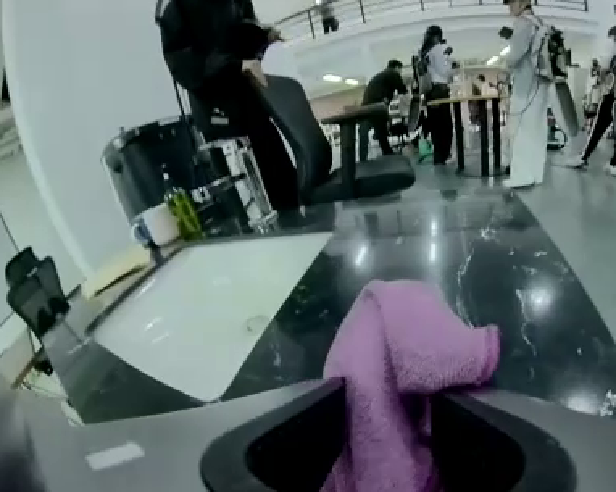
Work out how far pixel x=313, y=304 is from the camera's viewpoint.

24.9cm

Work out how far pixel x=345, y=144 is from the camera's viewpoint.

88.1cm

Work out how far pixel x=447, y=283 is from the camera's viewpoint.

19.8cm

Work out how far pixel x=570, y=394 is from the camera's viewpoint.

7.2cm

